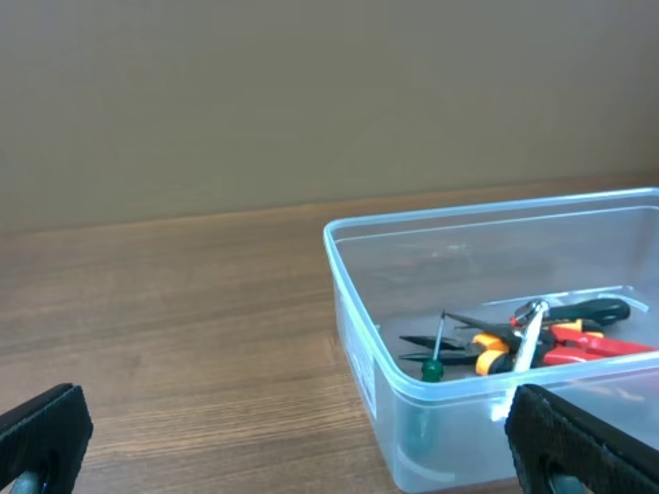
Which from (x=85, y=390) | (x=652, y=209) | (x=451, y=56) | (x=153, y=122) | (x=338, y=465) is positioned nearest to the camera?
(x=338, y=465)

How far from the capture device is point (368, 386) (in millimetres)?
287

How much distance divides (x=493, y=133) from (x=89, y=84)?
531 millimetres

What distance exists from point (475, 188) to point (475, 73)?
0.162 m

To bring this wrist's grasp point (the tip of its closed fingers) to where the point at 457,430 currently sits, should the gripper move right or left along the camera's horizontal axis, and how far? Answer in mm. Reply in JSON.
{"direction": "right", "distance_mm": 69}

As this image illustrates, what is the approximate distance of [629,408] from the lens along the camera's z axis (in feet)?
0.787

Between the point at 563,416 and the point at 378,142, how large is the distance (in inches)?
22.10

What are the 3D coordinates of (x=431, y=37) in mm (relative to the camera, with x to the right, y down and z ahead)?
(127, -262, 564)

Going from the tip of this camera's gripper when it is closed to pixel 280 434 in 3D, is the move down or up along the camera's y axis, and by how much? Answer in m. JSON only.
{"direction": "down", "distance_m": 0.090}

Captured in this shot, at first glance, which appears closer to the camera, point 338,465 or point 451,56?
point 338,465

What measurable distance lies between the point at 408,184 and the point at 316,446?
1.455 feet

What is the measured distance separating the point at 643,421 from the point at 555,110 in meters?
0.509

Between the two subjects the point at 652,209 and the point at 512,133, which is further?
the point at 512,133

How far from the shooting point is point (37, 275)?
1.551 ft

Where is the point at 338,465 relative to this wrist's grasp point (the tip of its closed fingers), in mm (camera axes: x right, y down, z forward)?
(12, 101, 179)

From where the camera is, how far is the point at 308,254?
1.661ft

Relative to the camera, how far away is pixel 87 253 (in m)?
0.516

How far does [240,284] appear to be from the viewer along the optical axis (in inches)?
17.83

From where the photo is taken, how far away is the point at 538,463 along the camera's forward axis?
0.086 metres

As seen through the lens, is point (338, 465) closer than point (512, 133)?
Yes

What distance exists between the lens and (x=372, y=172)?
63.3 centimetres

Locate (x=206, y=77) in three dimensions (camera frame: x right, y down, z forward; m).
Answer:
(-0.149, -0.205, 0.530)

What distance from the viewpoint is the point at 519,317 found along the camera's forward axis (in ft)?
1.187

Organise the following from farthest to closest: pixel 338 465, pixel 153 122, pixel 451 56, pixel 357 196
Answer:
pixel 357 196 > pixel 451 56 > pixel 153 122 > pixel 338 465

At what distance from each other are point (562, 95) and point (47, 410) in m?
0.715

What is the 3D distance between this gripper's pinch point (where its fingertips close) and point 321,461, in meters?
0.207

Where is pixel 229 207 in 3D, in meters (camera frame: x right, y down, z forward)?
(-0.139, -0.054, 0.612)
